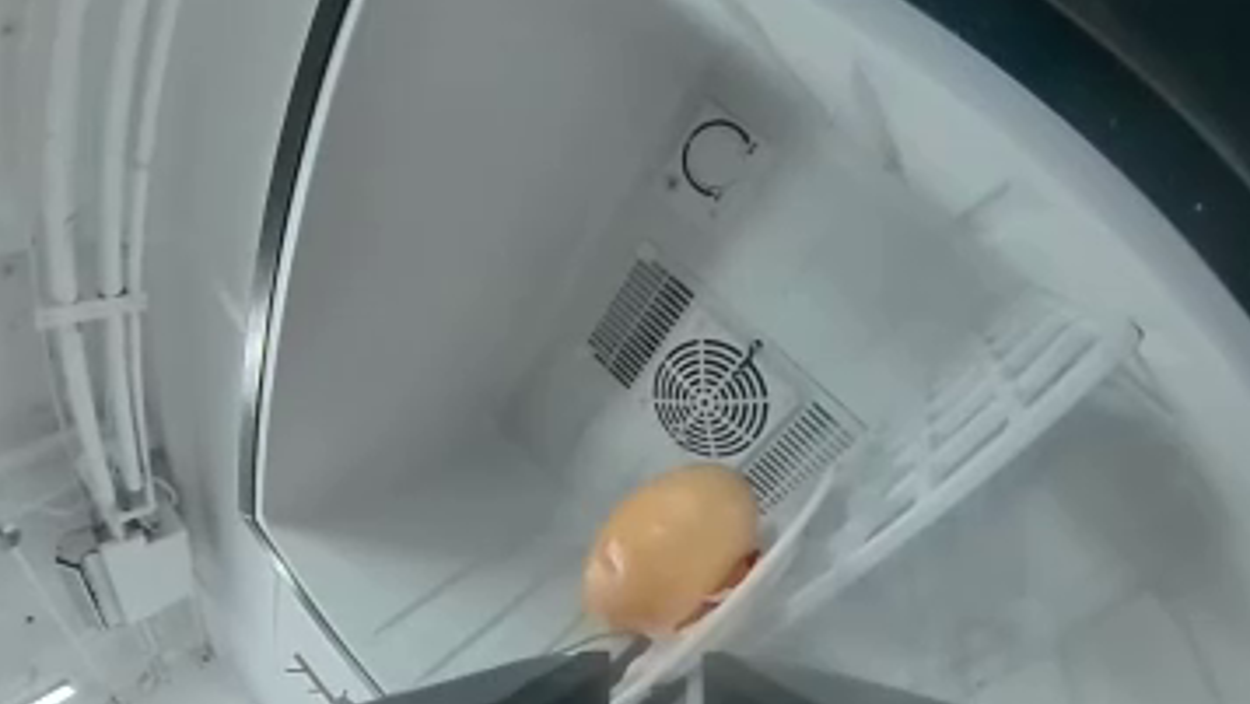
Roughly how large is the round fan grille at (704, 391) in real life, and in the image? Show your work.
Physical size: about 8.2 cm
Opposite edges: (667, 354), (754, 441)
Size in the image = sqrt((754 - 667)^2 + (441 - 354)^2) = 123 px
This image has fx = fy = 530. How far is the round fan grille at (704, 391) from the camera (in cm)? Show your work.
Depth = focal length * physical size / size in the image = 530 * 8.2 / 123 = 35.3 cm
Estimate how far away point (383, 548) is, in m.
0.33
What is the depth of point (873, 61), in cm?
9.2
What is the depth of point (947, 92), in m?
0.08
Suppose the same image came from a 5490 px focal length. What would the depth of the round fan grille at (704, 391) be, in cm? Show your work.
Depth = focal length * physical size / size in the image = 5490 * 8.2 / 123 = 366.0 cm
